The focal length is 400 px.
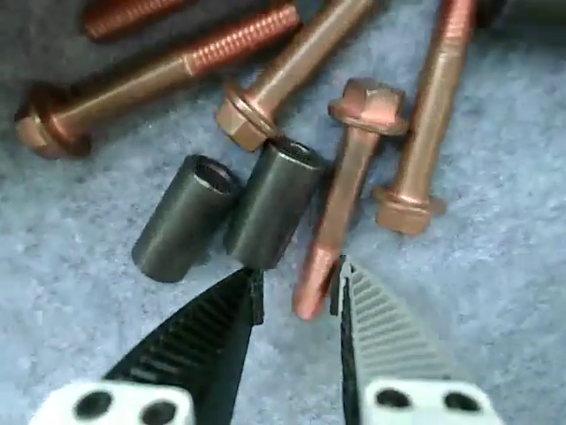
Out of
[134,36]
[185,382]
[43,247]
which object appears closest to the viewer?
[185,382]

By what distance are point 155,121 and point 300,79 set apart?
4.2 centimetres

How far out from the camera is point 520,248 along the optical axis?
12.2cm

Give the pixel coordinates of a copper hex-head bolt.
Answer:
(341, 190)

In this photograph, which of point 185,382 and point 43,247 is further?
point 43,247

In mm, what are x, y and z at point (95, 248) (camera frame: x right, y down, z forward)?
(-59, 11, 126)

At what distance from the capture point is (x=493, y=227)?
0.393 ft

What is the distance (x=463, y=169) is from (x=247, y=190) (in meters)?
0.061

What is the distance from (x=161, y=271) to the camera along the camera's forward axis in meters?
0.112

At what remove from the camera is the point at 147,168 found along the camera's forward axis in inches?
4.55

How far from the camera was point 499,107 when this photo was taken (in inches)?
4.17

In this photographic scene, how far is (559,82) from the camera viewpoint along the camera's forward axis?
103 millimetres

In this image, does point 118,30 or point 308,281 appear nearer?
point 118,30

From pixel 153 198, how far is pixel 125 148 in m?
0.016

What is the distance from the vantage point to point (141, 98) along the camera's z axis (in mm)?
101

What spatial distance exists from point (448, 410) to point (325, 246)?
0.053 metres

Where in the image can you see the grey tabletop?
[514, 266]

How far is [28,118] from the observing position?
97 millimetres

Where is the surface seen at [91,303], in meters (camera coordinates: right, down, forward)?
(-0.064, 0.031, 0.135)
